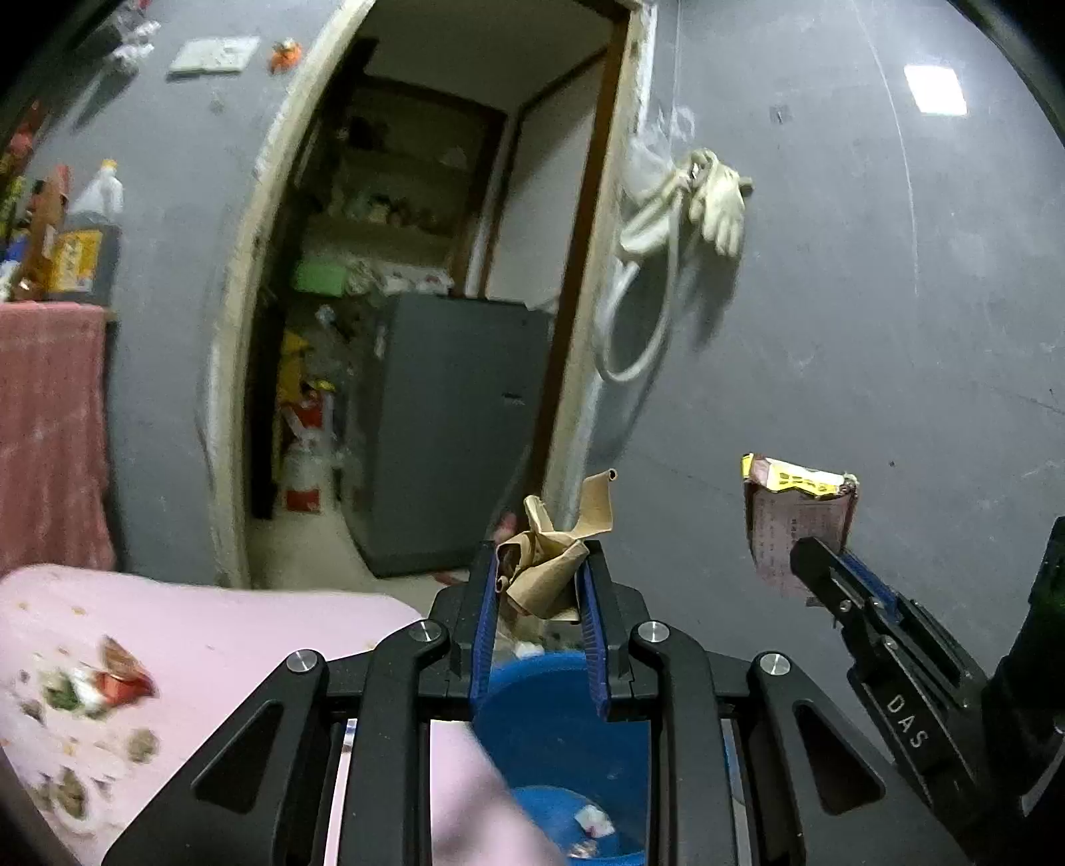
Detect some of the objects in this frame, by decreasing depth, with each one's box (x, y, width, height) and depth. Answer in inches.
- green box: [294, 260, 53, 38]; 57.7 in
- clear plastic bag: [622, 106, 72, 100]; 28.6 in
- white hose: [593, 188, 92, 196]; 28.0 in
- white glove: [619, 169, 69, 91]; 27.7 in
- white glove: [689, 151, 64, 107]; 23.5 in
- blue plastic bucket: [473, 651, 177, 215]; 16.4 in

